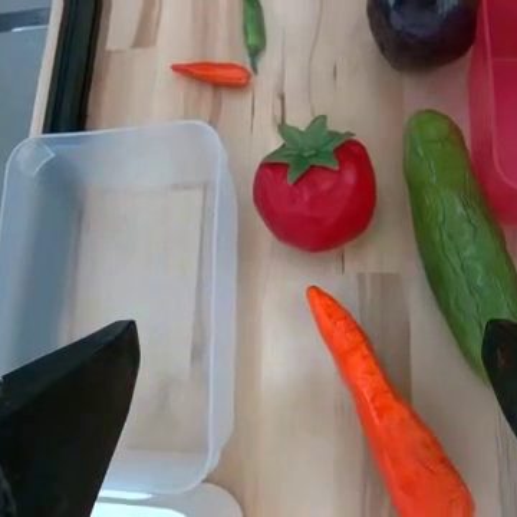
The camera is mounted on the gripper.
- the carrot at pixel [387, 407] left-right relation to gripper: Right.
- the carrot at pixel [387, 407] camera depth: 23.7 cm.
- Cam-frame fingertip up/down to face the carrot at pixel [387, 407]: Down.
